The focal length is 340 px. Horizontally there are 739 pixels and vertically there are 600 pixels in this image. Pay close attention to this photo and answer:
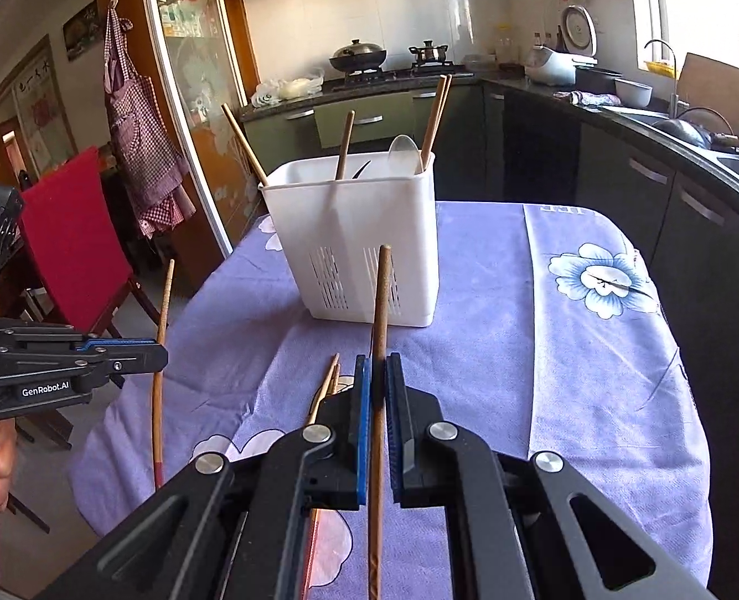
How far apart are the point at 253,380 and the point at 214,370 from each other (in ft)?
0.176

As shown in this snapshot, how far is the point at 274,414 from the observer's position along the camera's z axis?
0.279m

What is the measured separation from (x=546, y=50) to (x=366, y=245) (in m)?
1.425

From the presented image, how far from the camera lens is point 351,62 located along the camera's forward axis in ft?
4.881

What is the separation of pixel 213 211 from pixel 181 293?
79.3cm

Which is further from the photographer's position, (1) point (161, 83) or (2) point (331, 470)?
(1) point (161, 83)

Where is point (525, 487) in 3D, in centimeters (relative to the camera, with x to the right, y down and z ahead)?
(3.7, 4.6, 6.7)

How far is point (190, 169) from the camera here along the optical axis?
43.13 inches

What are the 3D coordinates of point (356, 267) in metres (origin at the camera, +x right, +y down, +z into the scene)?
(-0.011, -0.028, 0.293)

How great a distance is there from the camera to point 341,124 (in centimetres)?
146.3

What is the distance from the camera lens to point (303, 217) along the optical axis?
0.270 meters

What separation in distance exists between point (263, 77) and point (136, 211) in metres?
1.265

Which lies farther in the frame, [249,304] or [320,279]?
[249,304]

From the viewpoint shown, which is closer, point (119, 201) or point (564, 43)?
point (564, 43)

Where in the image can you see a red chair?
(75, 246)

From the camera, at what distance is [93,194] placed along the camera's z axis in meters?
0.896

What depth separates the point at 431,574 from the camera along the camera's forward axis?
16.3 cm

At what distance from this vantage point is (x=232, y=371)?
32.3 cm
